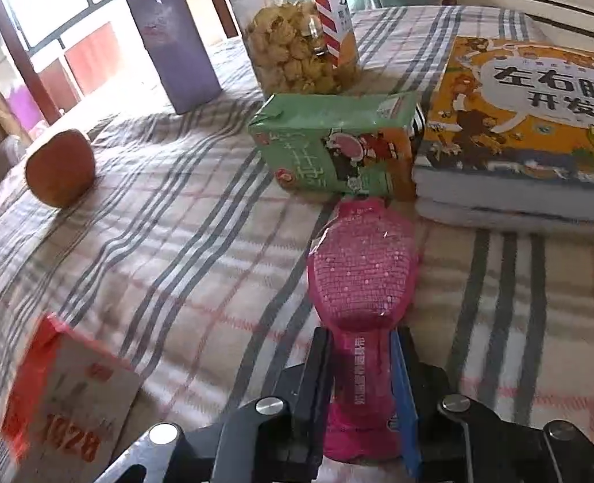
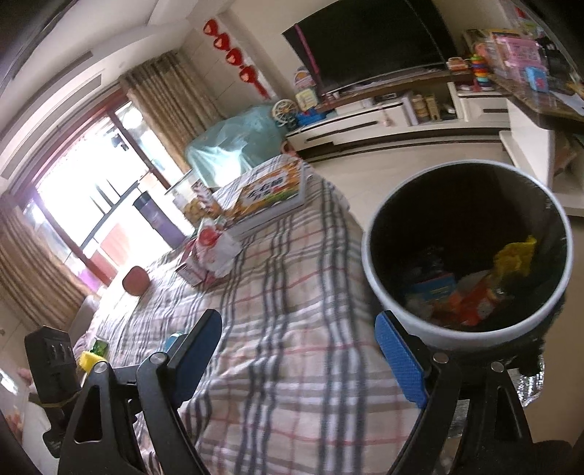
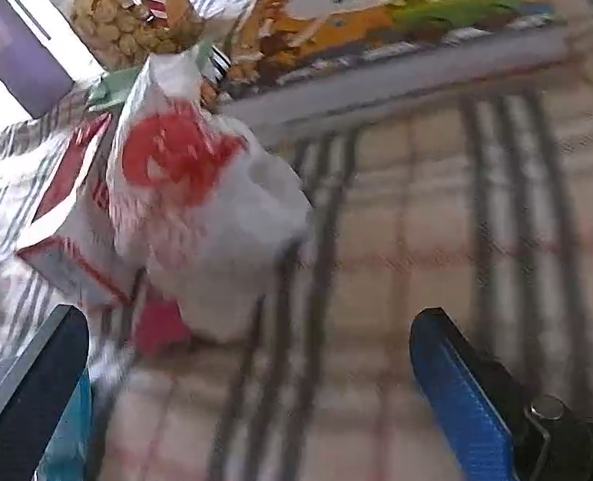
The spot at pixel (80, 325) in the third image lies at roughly 10.5 cm from the camera.
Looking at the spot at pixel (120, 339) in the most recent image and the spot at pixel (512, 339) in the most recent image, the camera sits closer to the spot at pixel (512, 339) in the most recent image.
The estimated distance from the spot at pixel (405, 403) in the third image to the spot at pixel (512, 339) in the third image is 3.2 cm.
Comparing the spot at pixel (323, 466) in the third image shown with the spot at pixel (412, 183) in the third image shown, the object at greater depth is the spot at pixel (412, 183) in the third image shown.
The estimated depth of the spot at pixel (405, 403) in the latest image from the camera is 11.8 cm.
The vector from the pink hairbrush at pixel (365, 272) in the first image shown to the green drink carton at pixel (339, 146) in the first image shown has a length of 6.7 cm.
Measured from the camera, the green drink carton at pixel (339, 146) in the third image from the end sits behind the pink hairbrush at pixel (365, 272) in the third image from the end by 3.7 cm.
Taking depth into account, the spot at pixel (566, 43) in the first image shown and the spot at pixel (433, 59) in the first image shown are 135.7 cm apart.
